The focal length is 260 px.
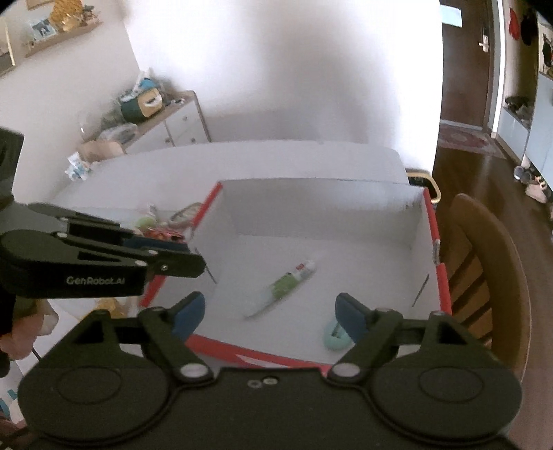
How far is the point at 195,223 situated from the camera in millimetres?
296

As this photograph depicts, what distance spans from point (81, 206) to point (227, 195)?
58.5cm

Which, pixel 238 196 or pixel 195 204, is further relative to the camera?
pixel 195 204

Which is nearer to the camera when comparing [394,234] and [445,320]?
[445,320]

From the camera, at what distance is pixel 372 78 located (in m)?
0.813

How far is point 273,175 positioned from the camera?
524 mm

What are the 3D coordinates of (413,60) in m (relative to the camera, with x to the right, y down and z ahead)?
(0.495, -0.683, 0.693)

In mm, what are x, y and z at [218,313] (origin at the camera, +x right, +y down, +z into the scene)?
(-79, 89, 310)

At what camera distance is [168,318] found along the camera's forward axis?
0.092 metres

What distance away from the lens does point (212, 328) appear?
296mm

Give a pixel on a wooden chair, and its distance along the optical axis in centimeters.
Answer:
(491, 277), 28.9 centimeters

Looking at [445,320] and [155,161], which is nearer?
[445,320]

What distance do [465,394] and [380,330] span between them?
0.039 m

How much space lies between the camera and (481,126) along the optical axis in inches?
80.45

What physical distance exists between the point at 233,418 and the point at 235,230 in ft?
1.131

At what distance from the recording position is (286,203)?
0.335 meters

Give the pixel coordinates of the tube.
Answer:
(287, 284)

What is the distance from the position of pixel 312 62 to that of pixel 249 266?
919 millimetres

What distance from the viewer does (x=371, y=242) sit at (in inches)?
13.65
